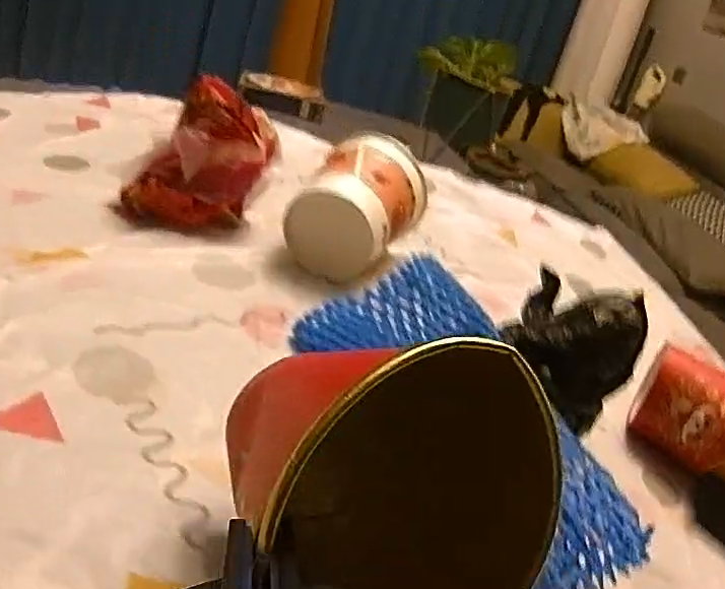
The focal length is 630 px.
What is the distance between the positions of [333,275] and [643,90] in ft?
11.079

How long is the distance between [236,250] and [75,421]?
0.166 meters

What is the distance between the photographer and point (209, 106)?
334 millimetres

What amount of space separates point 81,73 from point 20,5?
0.515m

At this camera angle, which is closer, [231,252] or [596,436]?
[596,436]

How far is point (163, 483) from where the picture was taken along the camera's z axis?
18.5cm

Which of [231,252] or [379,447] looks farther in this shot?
[231,252]

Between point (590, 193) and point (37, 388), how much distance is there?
2241 millimetres

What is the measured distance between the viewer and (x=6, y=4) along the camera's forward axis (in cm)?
254.5

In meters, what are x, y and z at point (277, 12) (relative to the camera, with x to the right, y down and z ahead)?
(-0.376, -1.449, 2.911)

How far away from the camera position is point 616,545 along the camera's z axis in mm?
191

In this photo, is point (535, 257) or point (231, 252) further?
point (535, 257)

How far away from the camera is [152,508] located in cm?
17.5

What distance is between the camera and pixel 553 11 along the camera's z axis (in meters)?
3.164

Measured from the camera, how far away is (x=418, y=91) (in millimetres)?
3263

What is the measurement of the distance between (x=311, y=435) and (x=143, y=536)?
3.75 inches

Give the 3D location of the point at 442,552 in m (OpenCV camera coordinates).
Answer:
(0.021, 0.061, 0.139)

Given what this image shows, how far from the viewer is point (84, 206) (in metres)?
0.335

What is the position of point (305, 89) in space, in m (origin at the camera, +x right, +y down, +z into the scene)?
(-0.159, -0.635, 1.837)

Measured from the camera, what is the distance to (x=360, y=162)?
350 millimetres

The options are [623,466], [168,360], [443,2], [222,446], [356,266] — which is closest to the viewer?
[222,446]

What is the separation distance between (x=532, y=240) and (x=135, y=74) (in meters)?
2.906

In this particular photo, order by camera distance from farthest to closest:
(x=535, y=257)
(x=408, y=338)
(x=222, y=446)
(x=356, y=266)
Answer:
1. (x=535, y=257)
2. (x=356, y=266)
3. (x=408, y=338)
4. (x=222, y=446)
